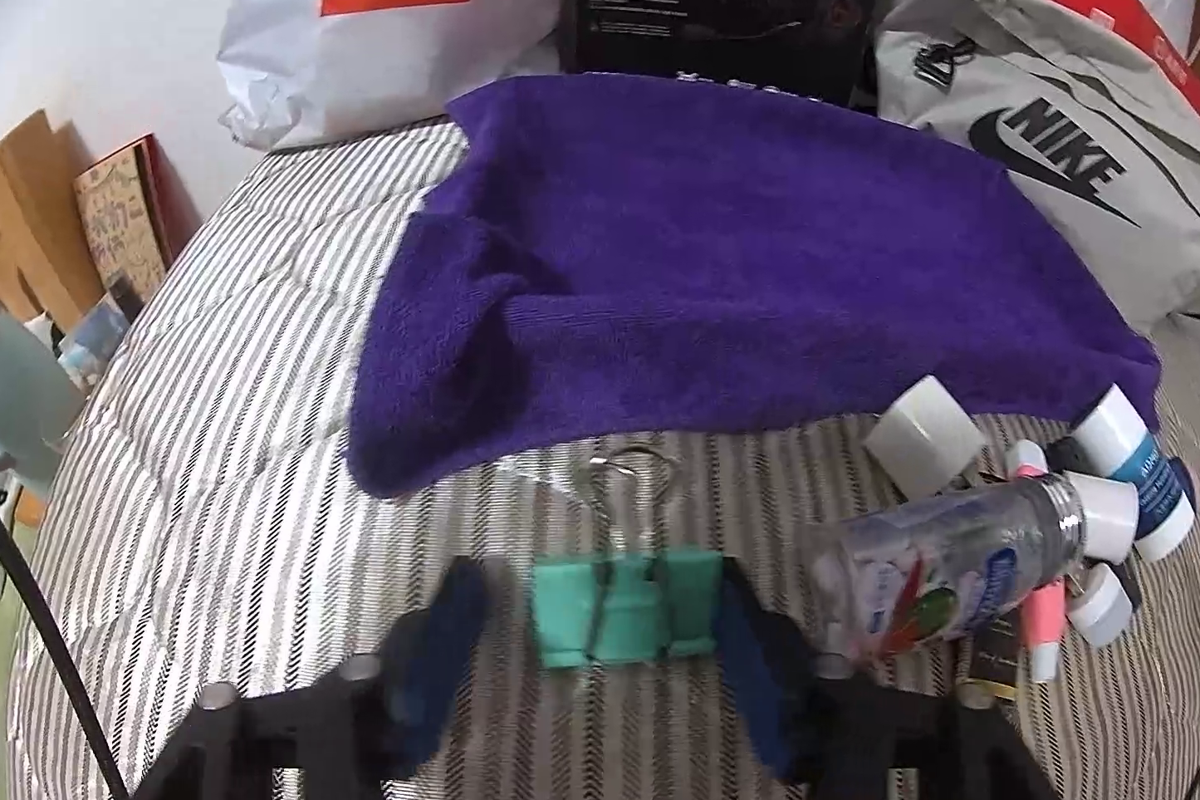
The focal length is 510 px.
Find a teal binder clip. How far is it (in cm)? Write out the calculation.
Location: (604, 606)
Opposite edges: (542, 559), (708, 549)
Size in pixels = sqrt((708 - 542)**2 + (559 - 549)**2) = 166 px
Real size ~ 4.0 cm
Depth = focal length * real size / size in pixels = 510 * 4.0 / 166 = 12.3 cm
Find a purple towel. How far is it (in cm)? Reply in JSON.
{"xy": [633, 252], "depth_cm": 19.0}
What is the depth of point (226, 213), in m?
0.229
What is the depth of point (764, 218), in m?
0.210
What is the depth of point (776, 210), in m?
0.215
